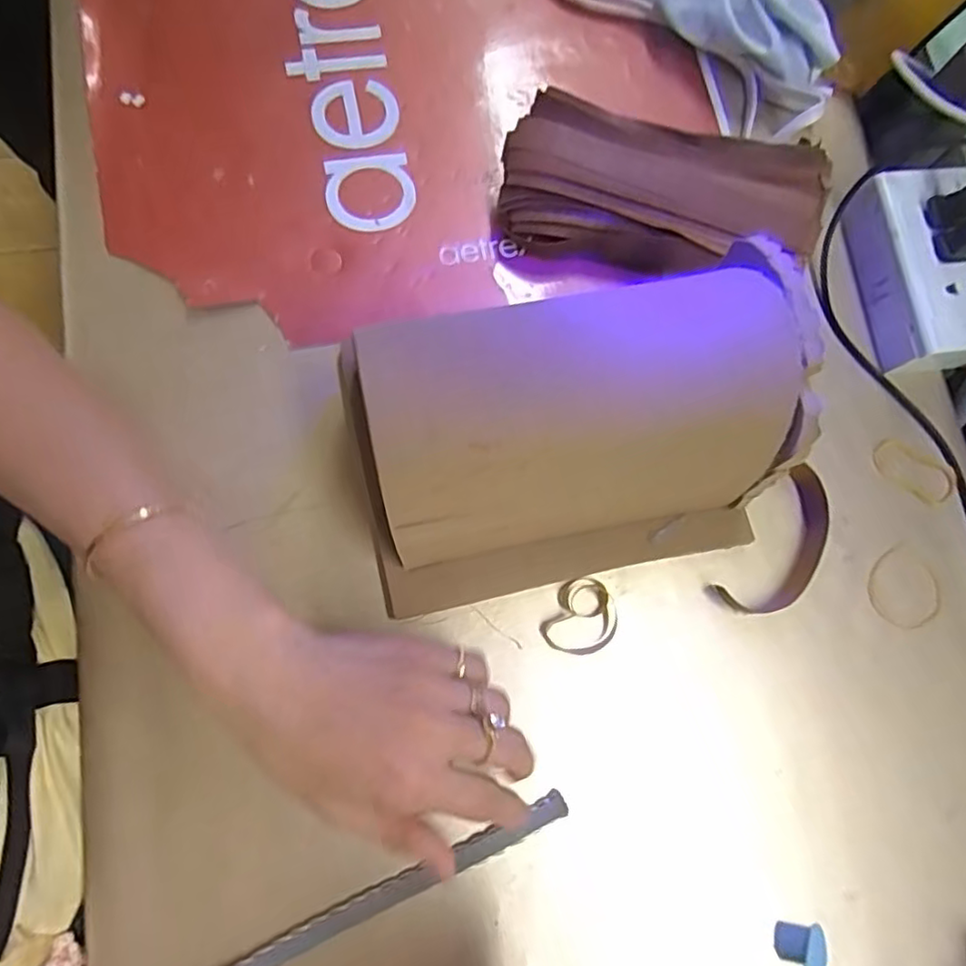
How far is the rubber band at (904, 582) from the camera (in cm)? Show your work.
Edge pixels: (903, 546), (904, 630)
Physical span ≈ 4.9 cm
Apparent span = √((904 − 903)² + (630 − 546)²) = 84 px
Focal length ≈ 620 px
Distance from the camera = focal length × physical span / apparent span = 620 × 4.9 / 84 = 36.2 cm
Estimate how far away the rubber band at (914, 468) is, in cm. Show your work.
Edge pixels: (875, 446), (956, 495)
Physical span ≈ 5.8 cm
Apparent span = √((956 − 875)² + (495 − 446)²) = 95 px
Distance from the camera = focal length × physical span / apparent span = 620 × 5.8 / 95 = 37.9 cm
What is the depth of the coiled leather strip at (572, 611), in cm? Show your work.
Edge pixels: (577, 578), (578, 656)
Physical span ≈ 4.3 cm
Apparent span = √((578 − 577)² + (656 − 578)²) = 78 px
Distance from the camera = focal length × physical span / apparent span = 620 × 4.3 / 78 = 34.2 cm
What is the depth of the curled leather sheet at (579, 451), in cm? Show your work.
Edge pixels: (359, 464), (823, 363)
Physical span ≈ 23.2 cm
Apparent span = √((823 − 359)² + (464 − 363)²) = 475 px
Distance from the camera = focal length × physical span / apparent span = 620 × 23.2 / 475 = 30.3 cm
